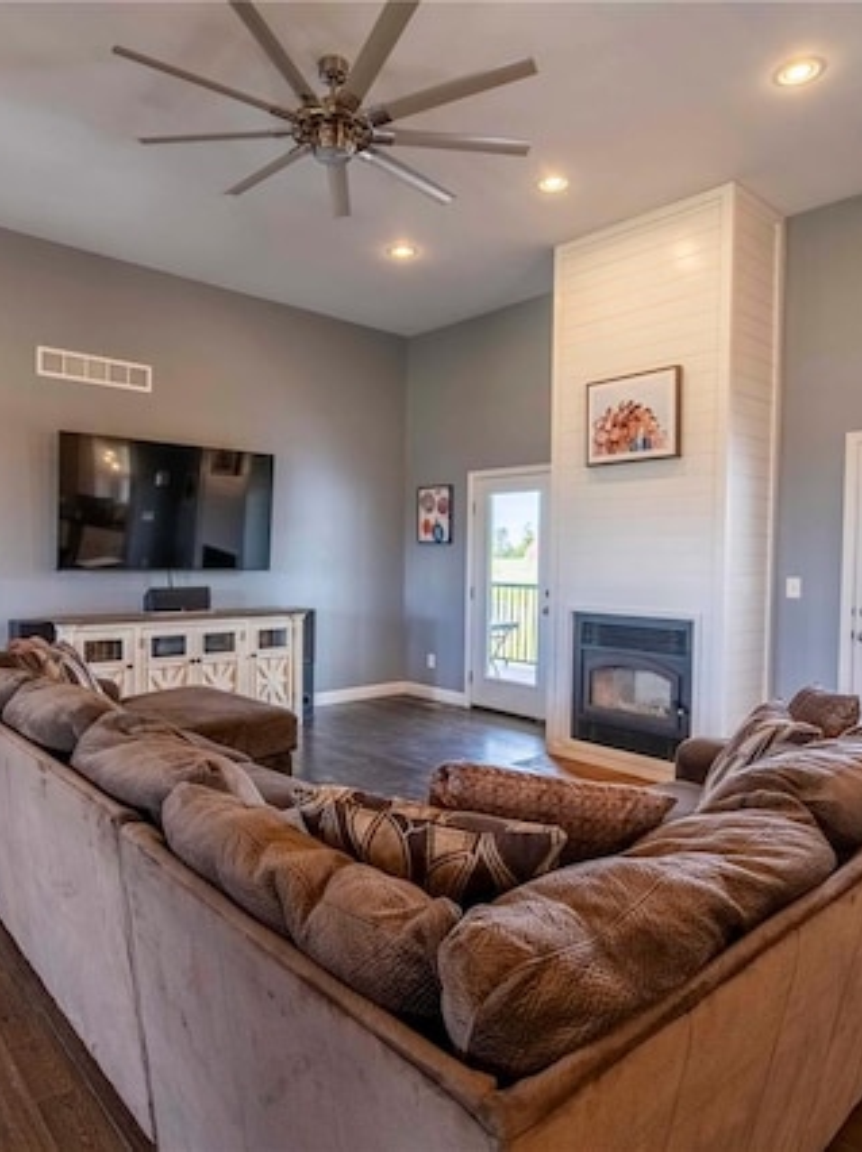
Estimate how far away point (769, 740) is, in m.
2.012
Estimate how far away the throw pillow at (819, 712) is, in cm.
245.3
